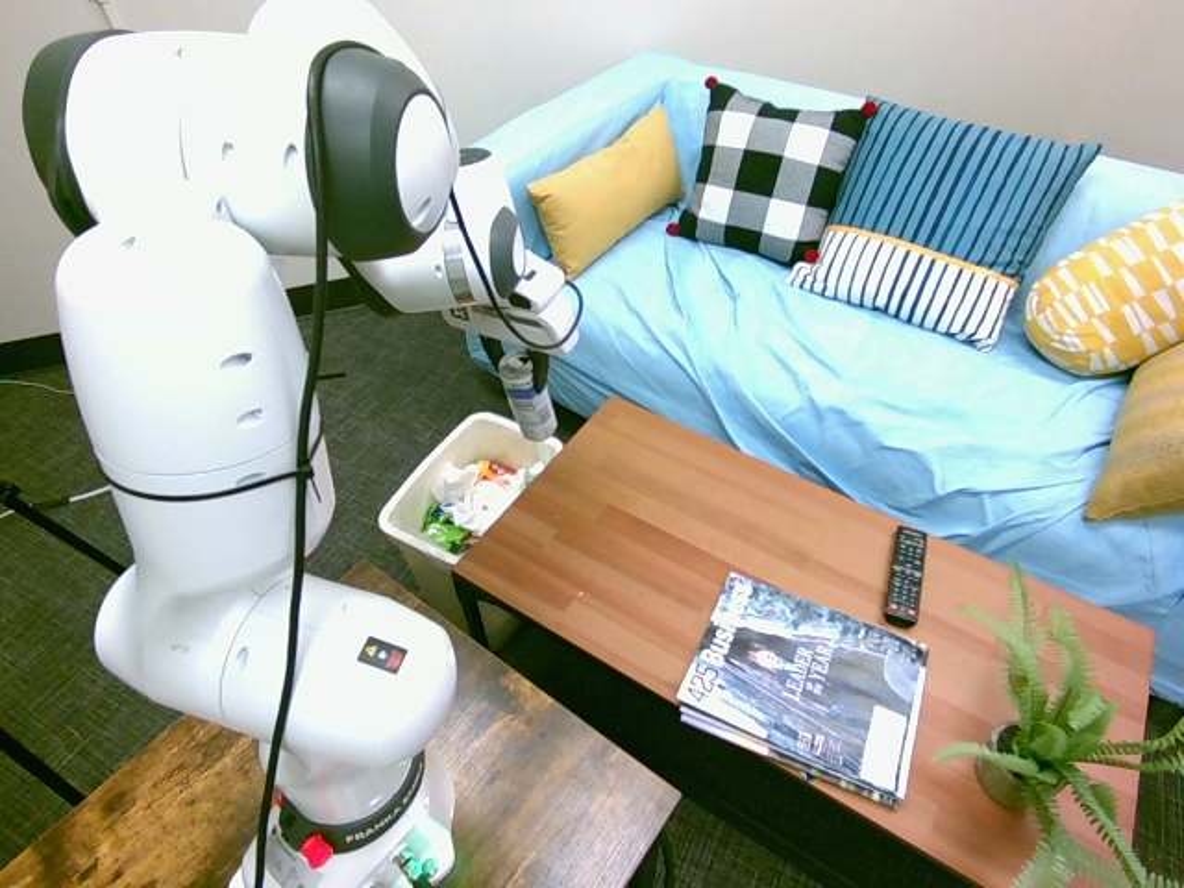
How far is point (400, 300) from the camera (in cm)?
77.8
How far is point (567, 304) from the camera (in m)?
0.910
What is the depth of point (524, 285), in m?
0.877
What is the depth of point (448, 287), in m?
0.768
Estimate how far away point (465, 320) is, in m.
0.989
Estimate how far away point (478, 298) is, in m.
0.784
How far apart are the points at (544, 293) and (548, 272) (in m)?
0.034
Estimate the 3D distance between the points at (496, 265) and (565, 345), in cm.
18.8
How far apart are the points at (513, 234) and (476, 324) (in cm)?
23.2
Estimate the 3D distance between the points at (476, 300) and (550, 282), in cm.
12.9
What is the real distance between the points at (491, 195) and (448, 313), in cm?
24.6
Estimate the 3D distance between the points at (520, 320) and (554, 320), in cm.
6.0
